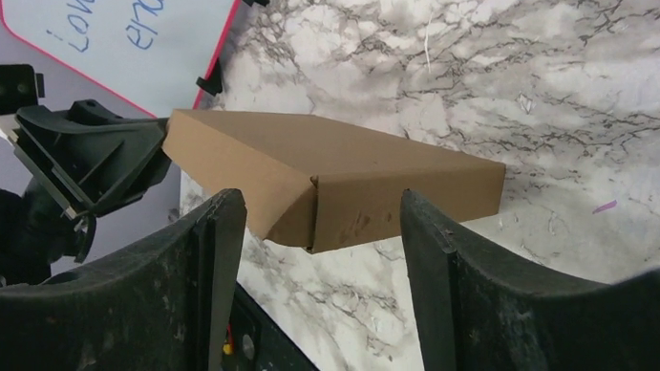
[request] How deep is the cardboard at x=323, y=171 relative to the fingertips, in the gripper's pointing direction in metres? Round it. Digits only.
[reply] 0.02
